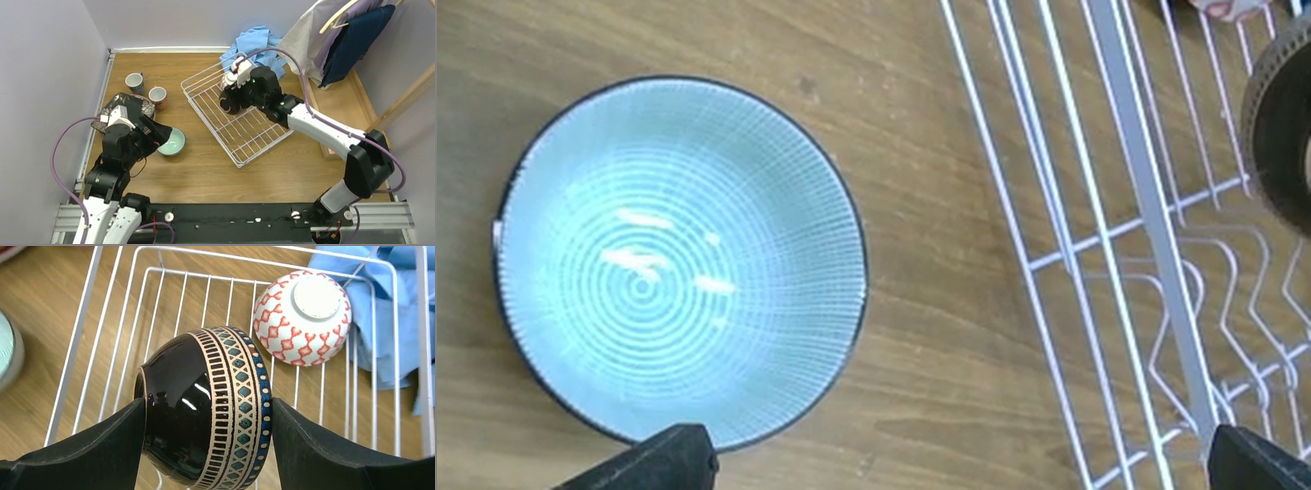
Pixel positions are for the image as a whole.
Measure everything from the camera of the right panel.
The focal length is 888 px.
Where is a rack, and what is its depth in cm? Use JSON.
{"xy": [1171, 301], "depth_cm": 33.2}
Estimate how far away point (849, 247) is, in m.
0.30
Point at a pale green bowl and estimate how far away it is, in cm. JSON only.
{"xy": [682, 262], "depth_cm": 30.2}
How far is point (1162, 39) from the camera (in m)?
0.49
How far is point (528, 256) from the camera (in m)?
0.25
